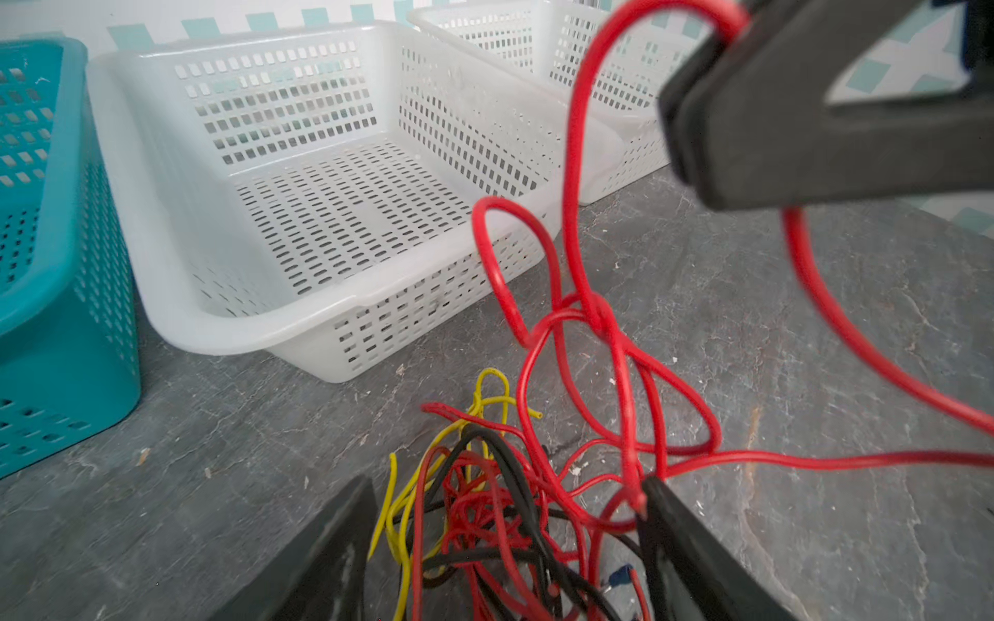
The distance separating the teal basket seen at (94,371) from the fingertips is 21.7 centimeters.
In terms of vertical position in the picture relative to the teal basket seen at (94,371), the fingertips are further down.
